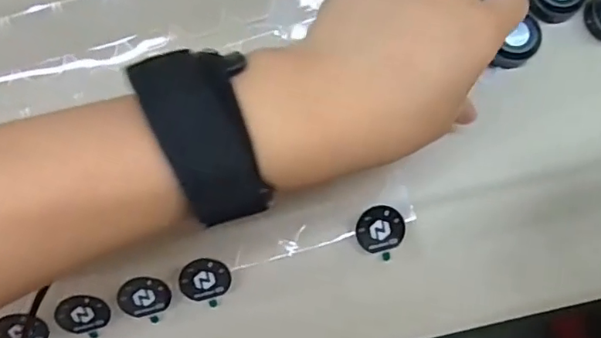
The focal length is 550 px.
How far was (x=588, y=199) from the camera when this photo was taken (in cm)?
27.1

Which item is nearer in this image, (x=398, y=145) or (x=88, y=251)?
(x=88, y=251)

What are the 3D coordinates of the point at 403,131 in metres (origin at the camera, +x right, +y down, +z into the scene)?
(0.036, -0.013, 0.191)

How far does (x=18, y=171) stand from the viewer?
15.3cm

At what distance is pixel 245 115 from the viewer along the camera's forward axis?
0.172 m

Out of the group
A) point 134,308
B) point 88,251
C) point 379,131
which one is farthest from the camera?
point 134,308

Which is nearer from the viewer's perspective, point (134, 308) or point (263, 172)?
point (263, 172)

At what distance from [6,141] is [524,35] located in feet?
0.796

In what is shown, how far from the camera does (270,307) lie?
0.276 m

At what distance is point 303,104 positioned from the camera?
0.586 feet

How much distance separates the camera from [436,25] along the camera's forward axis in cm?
19.4

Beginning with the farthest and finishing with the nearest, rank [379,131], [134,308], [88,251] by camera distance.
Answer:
[134,308], [379,131], [88,251]

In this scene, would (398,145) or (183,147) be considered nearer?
(183,147)

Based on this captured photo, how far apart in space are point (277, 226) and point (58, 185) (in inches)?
5.41

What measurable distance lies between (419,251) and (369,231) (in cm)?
2.9

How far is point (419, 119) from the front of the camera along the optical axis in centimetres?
19.3

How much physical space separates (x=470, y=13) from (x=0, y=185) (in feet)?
0.549

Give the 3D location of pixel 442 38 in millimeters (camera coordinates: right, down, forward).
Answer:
(51, -47, 194)

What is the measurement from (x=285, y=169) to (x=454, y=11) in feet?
0.292

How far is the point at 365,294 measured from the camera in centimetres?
27.8

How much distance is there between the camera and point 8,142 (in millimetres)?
159

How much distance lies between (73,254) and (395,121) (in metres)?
0.110

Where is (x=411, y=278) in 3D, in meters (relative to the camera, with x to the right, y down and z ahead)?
(0.055, 0.054, 0.278)
